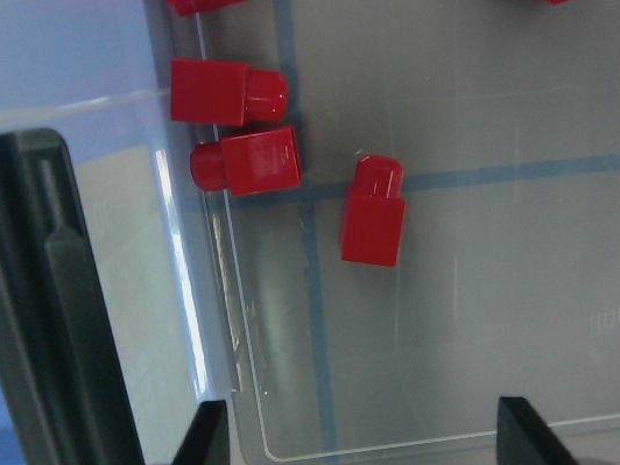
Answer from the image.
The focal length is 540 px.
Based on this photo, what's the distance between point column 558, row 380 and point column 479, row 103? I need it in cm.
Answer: ~19 cm
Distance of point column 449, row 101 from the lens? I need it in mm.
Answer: Point column 449, row 101 sits about 311 mm away.
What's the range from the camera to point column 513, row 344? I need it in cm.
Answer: The depth is 35 cm.
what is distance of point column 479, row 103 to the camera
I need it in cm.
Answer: Depth: 31 cm.
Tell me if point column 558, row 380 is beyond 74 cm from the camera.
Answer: no
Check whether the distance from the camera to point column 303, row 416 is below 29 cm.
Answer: no
